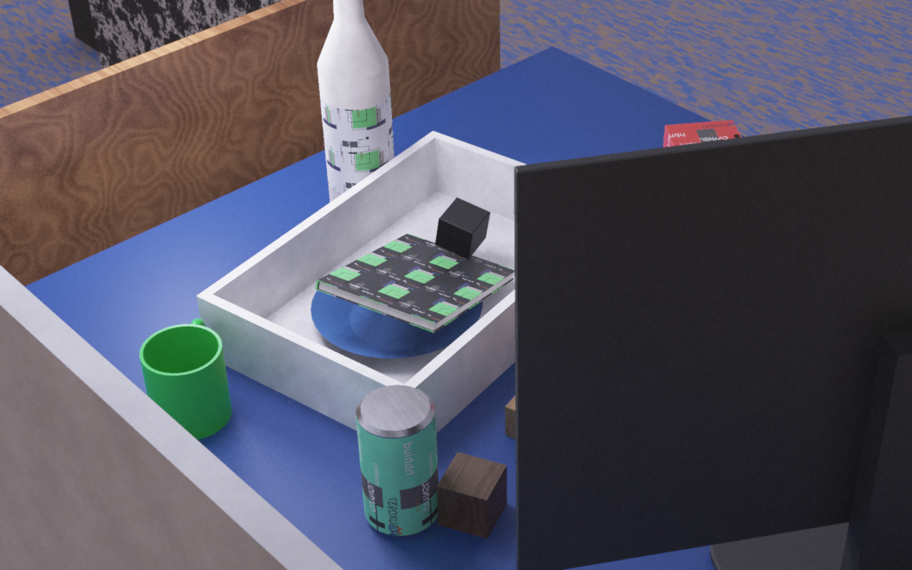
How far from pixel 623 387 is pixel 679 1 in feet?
10.441

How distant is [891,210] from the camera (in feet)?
3.234

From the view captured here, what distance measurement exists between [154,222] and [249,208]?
0.183 meters

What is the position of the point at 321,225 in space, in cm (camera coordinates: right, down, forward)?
(-14.1, -6.2, 156.3)

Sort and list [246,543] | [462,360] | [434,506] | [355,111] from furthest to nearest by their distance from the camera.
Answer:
[355,111]
[462,360]
[434,506]
[246,543]

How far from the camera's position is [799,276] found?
1003 mm

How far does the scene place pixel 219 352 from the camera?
1.373m

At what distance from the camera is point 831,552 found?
124.6cm

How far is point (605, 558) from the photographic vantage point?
3.706 feet

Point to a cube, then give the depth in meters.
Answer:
[462,228], 1.539 meters

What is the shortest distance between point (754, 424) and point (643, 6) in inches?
121.87

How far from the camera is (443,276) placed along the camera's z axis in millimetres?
1509

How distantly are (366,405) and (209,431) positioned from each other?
223 mm

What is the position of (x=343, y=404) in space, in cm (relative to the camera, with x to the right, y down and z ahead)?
(-10.5, 11.1, 139.1)

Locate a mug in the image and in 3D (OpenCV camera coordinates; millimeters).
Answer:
[192,390], at (-240, 96, 1361)

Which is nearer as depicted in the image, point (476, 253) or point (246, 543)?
point (246, 543)

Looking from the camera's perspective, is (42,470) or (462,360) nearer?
(42,470)

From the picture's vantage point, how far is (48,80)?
149.28 inches

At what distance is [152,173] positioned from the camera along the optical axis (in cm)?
180.2
